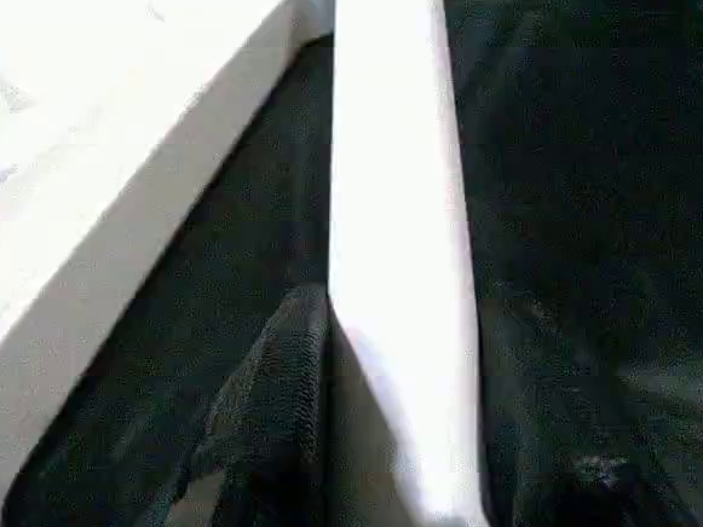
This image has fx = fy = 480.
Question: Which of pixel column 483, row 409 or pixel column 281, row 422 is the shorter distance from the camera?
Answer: Pixel column 281, row 422

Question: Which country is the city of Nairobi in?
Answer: Kenya

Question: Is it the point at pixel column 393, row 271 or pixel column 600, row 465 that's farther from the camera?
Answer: The point at pixel column 393, row 271

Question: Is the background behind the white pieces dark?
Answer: Yes, the background is very dark.

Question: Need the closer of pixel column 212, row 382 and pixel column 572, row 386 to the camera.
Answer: Pixel column 572, row 386

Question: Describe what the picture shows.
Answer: A close-up shows a long white bar between dark gripper fingers, with another white piece slanting across the left side and a dark background behind them.

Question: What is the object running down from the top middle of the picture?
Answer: A long white bar

